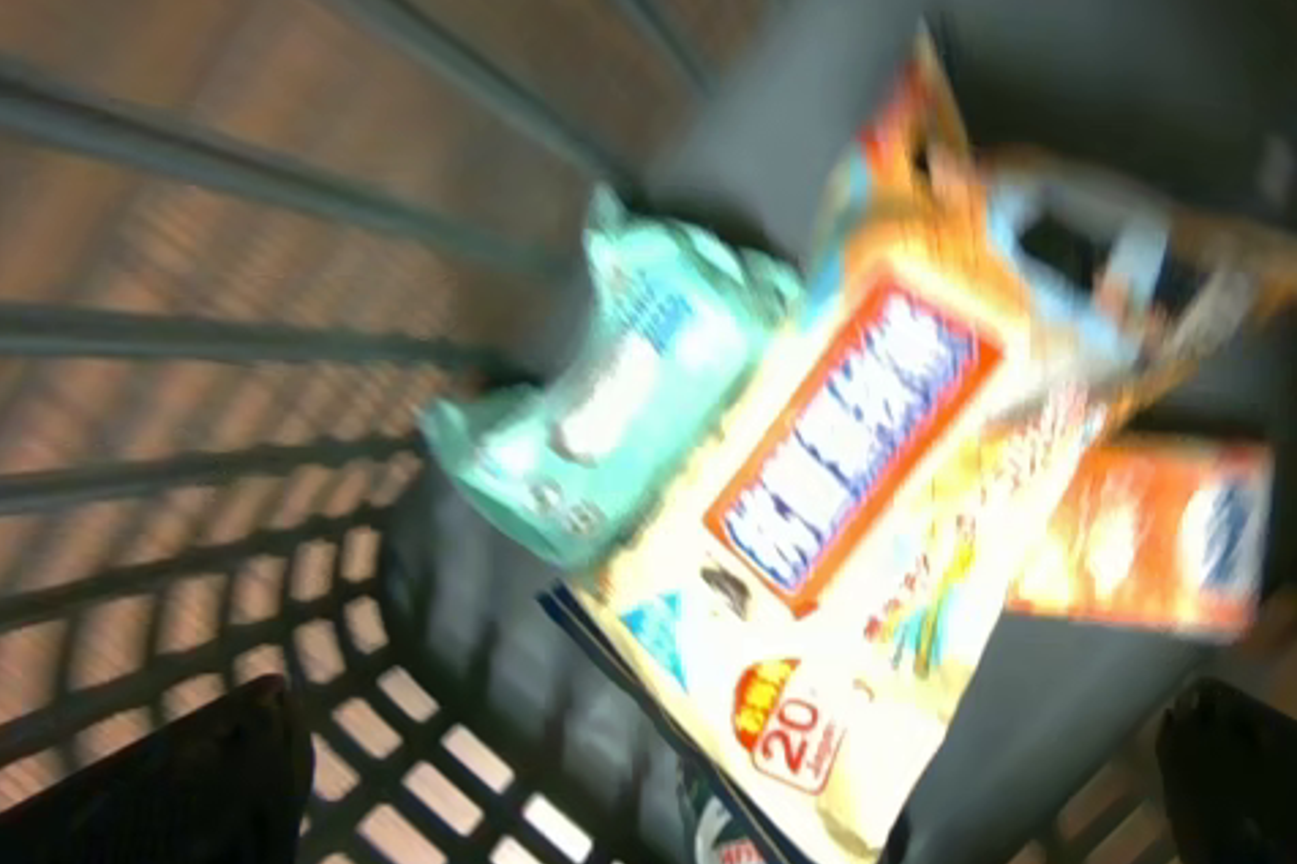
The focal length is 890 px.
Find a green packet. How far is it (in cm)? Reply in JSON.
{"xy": [559, 453], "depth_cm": 27.0}
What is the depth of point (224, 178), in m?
0.143
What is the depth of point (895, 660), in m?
0.228
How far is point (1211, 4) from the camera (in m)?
0.258
